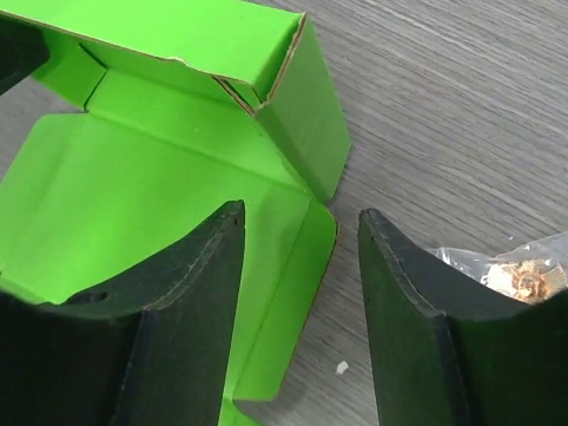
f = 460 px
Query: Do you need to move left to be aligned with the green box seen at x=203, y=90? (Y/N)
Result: Y
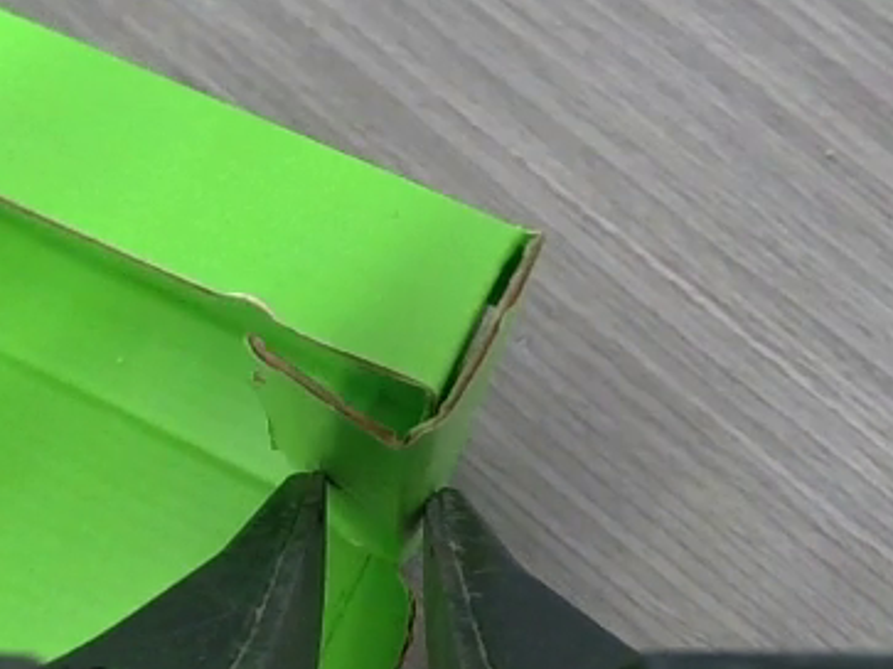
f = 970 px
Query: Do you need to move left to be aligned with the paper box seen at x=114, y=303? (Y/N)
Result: Y
